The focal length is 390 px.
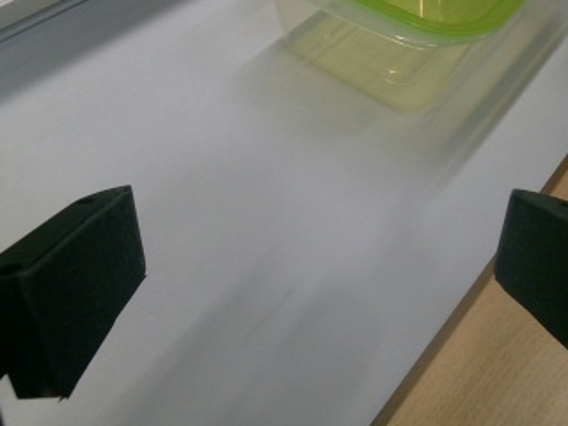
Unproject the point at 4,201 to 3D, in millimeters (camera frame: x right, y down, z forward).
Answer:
(-111, -5, 153)

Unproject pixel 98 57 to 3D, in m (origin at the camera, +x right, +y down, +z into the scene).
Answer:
(-0.095, -0.080, 0.197)

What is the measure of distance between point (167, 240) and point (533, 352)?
138 mm

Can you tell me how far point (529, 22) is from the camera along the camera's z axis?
0.683 ft

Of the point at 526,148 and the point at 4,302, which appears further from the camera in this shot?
the point at 526,148

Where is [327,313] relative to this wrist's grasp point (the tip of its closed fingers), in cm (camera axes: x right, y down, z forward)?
(0.2, 2.7, 1.7)

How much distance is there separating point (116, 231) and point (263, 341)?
0.205 ft

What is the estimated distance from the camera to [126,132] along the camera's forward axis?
0.172 meters

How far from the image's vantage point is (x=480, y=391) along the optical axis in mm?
128

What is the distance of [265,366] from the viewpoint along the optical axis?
0.120 m

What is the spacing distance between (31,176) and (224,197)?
8.2 cm

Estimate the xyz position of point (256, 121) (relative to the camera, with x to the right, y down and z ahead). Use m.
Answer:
(-0.012, -0.041, 0.174)

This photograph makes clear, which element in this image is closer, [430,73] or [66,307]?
[66,307]

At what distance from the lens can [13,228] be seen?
0.147 meters

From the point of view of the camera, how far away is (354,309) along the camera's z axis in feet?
0.426

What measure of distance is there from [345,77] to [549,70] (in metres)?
0.104

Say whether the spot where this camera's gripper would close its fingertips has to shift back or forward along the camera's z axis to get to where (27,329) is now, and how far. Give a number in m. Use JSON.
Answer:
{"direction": "back", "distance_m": 0.049}

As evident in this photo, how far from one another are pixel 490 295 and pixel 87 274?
0.445 feet

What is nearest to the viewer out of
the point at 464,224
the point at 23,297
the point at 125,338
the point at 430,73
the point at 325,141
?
the point at 23,297

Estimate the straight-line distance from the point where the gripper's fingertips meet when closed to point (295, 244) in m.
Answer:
0.032

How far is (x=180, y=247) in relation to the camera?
142mm

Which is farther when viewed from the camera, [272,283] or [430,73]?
[430,73]

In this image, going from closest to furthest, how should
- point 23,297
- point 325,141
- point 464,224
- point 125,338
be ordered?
point 23,297 → point 125,338 → point 464,224 → point 325,141

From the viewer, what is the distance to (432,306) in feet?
0.425

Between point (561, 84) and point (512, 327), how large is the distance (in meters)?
0.127

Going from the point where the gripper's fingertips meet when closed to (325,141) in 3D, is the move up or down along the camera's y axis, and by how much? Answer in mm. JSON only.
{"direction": "up", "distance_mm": 38}

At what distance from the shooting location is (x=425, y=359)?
133mm
